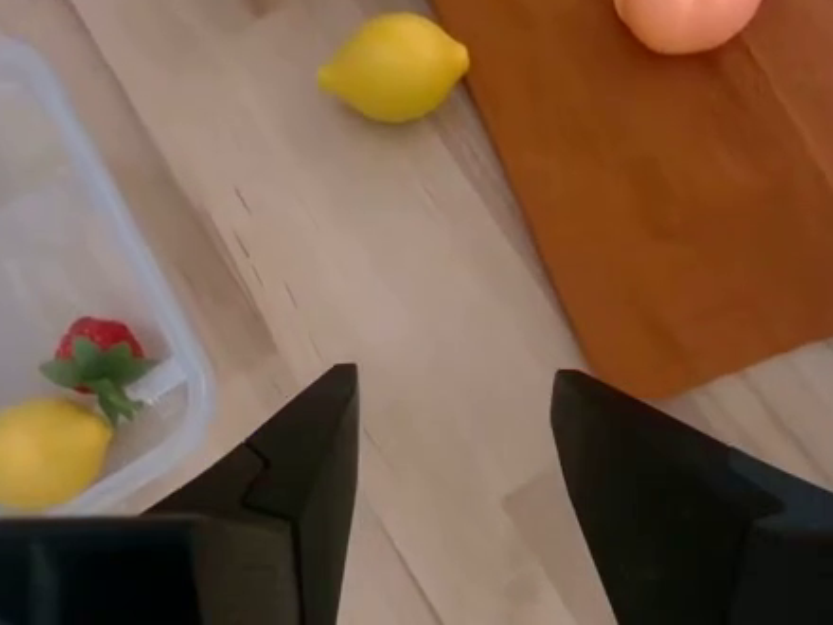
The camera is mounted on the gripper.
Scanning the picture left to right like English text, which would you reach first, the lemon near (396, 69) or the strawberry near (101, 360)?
the strawberry

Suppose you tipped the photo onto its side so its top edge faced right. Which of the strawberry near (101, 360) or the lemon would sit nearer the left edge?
the strawberry

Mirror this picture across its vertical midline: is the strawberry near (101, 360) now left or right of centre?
right

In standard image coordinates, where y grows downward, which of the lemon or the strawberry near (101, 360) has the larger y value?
the strawberry

